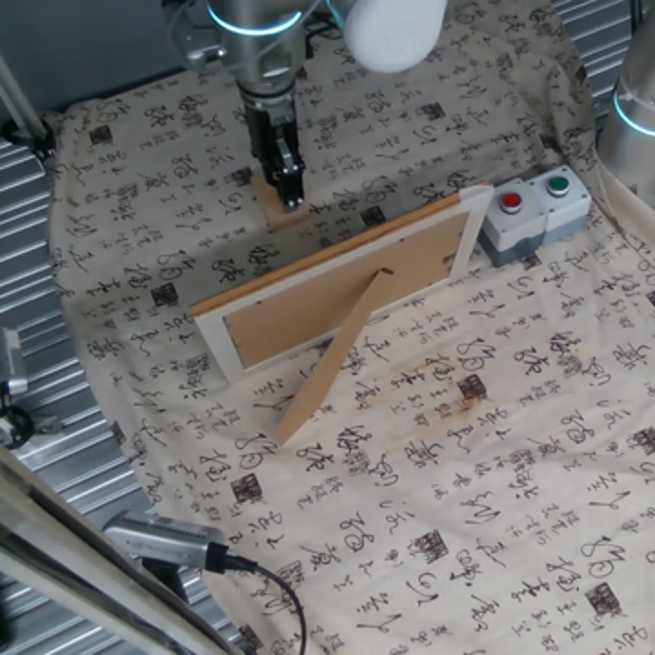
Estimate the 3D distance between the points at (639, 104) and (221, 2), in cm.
51.5
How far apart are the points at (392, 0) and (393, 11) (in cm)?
1.1
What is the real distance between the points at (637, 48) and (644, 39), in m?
0.02
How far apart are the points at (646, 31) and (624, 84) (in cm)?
8.7
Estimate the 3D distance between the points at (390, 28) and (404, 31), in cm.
1.6
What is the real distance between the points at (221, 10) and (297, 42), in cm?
9.2
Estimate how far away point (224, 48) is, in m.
0.92
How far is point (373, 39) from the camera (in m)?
0.80
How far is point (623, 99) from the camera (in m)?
1.08
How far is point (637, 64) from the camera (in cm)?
102.0
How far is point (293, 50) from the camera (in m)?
0.93
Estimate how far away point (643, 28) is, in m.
1.00
